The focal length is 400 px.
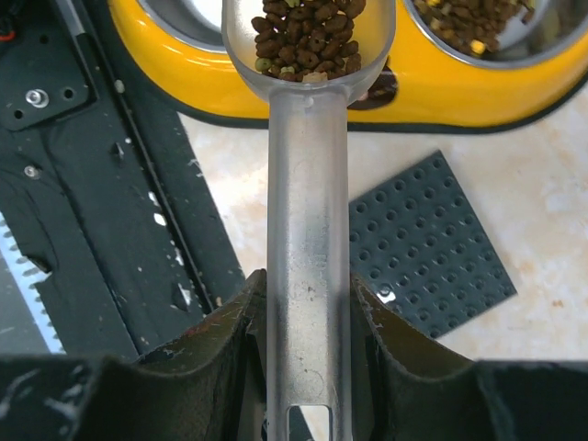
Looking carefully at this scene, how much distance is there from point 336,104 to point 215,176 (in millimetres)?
197

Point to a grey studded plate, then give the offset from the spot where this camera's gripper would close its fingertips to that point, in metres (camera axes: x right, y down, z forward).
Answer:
(430, 243), offset (0.097, -0.005, 0.144)

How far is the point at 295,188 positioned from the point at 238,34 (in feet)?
0.192

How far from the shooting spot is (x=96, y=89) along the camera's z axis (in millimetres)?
303

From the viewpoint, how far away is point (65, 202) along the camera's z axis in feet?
1.017

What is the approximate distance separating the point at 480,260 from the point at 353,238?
0.098 meters

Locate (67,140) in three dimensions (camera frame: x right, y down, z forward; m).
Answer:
(-0.169, -0.060, 0.307)

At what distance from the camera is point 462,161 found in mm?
294

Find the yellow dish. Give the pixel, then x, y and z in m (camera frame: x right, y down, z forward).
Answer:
(444, 92), at (0.099, -0.084, 0.256)

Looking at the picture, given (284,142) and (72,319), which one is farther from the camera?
(72,319)

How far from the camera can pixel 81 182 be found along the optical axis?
31.0 cm

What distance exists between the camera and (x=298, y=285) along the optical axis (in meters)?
0.114

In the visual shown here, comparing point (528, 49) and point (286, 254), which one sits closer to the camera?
point (286, 254)

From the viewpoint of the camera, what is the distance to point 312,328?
0.110m

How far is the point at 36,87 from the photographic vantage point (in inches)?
11.70

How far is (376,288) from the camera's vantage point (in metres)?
0.299

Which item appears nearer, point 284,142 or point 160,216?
point 284,142

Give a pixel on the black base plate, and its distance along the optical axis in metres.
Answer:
(113, 184), 0.310 metres

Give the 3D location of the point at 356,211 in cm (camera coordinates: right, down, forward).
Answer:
(4.7, -0.6, 29.0)

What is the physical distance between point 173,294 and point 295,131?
23.3 cm

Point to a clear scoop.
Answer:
(308, 231)
